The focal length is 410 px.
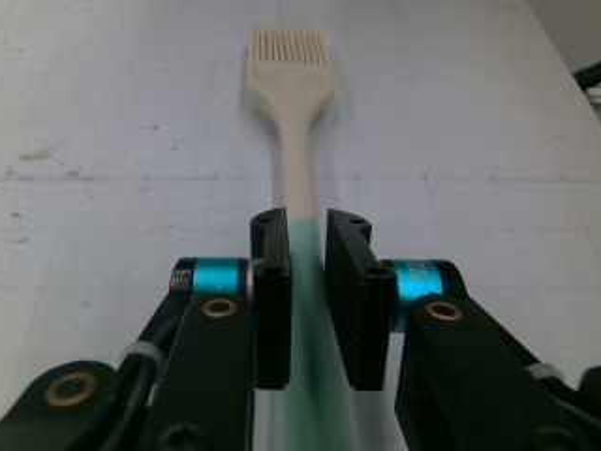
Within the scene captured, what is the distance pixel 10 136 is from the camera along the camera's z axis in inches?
5.57

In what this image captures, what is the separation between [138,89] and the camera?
6.21 inches

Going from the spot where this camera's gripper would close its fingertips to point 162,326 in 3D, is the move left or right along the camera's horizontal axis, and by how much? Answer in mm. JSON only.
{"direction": "left", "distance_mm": 24}

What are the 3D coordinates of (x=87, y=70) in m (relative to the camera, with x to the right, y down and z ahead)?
(-0.089, -0.064, 0.162)

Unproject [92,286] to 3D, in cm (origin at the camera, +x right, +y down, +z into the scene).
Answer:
(-6.1, 1.8, 11.5)

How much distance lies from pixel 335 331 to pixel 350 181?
64 millimetres

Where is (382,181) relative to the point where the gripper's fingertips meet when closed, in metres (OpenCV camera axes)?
(0.028, -0.023, 0.029)

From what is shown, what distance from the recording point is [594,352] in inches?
4.60

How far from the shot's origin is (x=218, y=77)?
16.4cm

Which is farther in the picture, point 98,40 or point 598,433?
point 98,40

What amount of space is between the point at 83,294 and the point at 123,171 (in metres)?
0.045

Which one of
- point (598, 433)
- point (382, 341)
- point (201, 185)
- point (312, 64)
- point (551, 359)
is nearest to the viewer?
point (598, 433)

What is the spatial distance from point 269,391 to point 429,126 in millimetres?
114

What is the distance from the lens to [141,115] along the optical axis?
0.151m

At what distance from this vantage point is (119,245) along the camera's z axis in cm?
12.2

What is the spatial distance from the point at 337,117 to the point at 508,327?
91mm

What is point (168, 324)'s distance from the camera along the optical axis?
6.9 centimetres

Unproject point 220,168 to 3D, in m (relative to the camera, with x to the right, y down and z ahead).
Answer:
(-0.028, -0.020, 0.140)

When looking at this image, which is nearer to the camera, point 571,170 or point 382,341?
point 382,341

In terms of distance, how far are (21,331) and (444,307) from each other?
0.109m

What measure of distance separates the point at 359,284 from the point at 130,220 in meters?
0.085

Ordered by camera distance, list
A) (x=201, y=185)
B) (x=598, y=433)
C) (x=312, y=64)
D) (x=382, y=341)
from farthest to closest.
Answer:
(x=312, y=64) > (x=201, y=185) > (x=382, y=341) > (x=598, y=433)

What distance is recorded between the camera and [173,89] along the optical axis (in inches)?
6.26

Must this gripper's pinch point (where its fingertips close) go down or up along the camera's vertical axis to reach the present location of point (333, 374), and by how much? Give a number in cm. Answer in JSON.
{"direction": "down", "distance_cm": 2.5}

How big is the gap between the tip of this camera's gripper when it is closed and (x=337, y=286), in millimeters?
25

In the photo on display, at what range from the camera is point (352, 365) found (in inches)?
3.09
